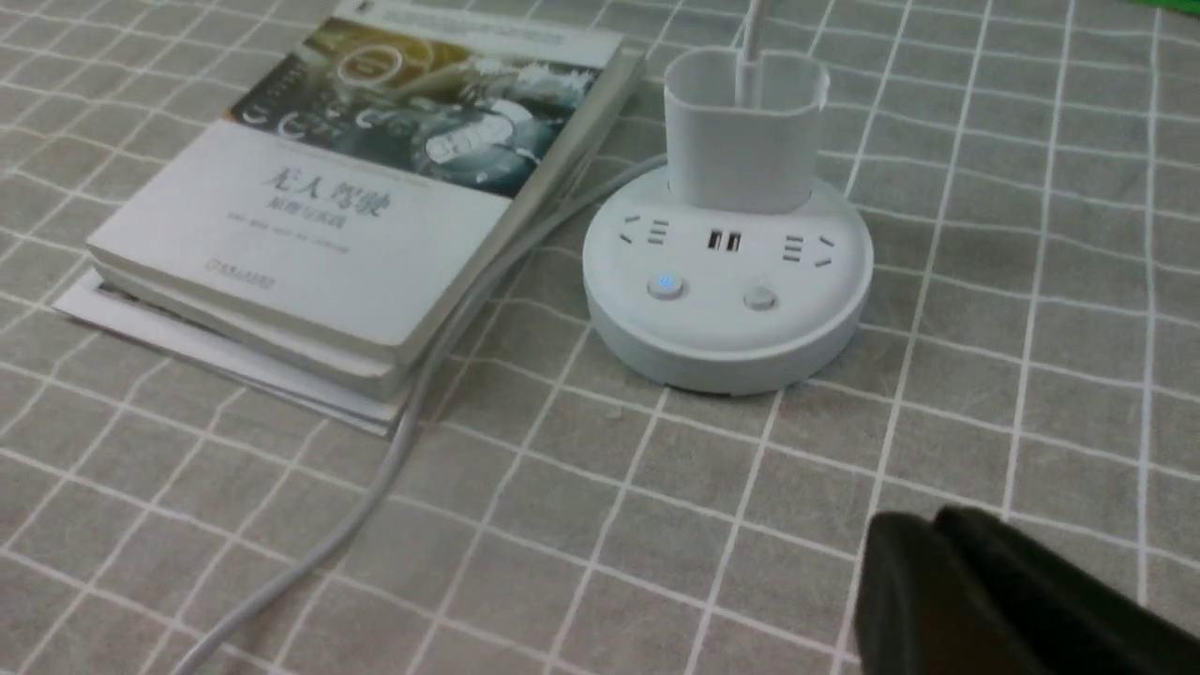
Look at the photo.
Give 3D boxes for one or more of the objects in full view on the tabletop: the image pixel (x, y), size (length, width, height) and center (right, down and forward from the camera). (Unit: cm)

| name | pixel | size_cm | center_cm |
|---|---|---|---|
| round white power strip | [687, 297] | [12.5, 10.6, 3.1] | [5.5, -2.4, 38.4] |

